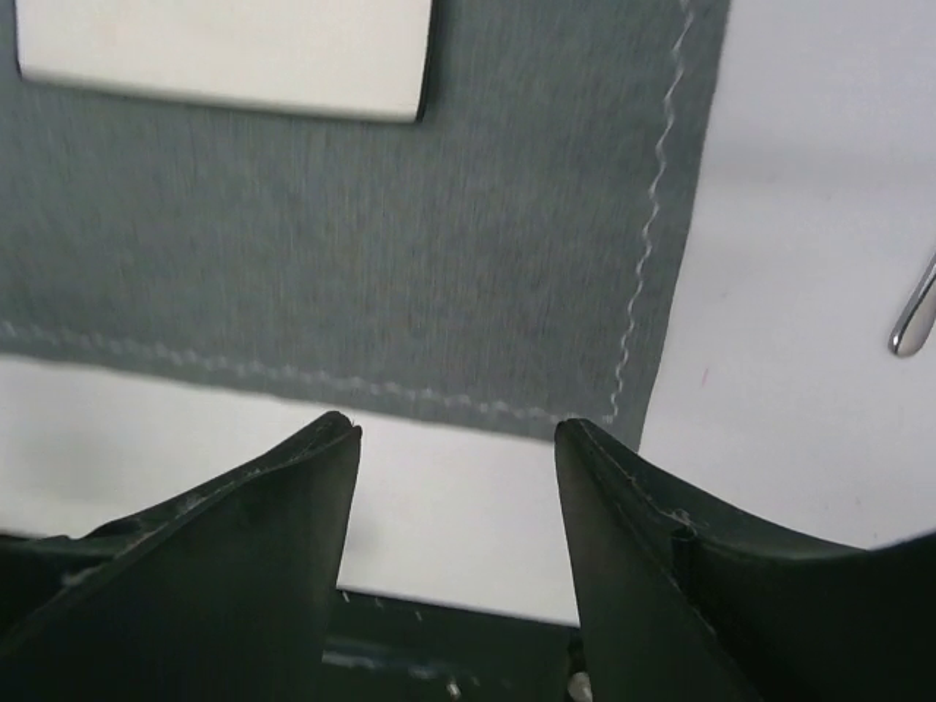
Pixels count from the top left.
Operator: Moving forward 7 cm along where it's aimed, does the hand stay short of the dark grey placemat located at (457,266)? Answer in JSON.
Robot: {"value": true}
